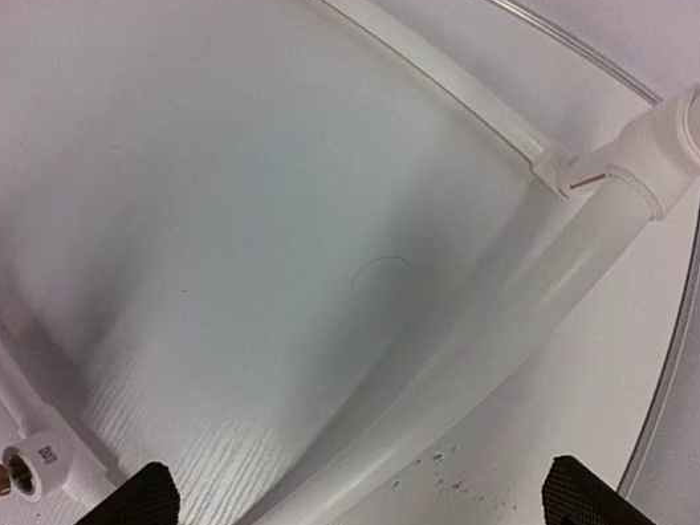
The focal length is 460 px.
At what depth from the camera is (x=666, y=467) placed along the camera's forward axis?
277 millimetres

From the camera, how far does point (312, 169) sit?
33.6cm

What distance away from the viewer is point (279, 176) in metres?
0.332

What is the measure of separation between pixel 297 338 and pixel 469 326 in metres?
0.121

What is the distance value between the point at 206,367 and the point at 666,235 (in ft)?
1.326

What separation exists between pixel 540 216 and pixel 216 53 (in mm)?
305

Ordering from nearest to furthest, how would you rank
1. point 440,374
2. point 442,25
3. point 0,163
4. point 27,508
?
point 440,374 < point 27,508 < point 0,163 < point 442,25

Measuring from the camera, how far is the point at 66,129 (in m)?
0.327

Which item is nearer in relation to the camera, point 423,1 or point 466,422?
point 466,422

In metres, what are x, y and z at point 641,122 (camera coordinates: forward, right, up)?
(0.155, 0.119, 0.057)

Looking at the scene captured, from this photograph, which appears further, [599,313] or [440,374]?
[599,313]

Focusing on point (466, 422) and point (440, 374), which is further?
point (466, 422)

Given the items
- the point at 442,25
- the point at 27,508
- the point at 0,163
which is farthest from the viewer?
the point at 442,25

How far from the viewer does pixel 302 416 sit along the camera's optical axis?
0.289 m

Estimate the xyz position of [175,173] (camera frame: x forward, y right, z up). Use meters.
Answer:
(0.325, -0.132, 0.068)

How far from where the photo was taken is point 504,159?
1.160ft

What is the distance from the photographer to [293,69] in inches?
14.11

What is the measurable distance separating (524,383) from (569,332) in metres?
0.056

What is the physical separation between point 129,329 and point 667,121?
330 mm

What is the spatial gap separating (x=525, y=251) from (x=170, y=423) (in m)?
0.287

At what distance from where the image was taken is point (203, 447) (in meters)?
0.278

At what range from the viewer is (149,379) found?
0.285m

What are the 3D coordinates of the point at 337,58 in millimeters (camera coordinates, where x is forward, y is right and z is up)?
(365, -11, 174)
